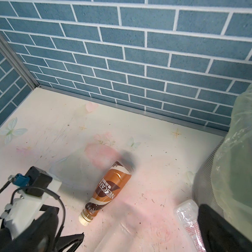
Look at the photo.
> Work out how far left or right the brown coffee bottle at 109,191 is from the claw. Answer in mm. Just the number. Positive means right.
-37
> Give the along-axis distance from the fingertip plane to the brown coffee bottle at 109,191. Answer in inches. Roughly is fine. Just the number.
8
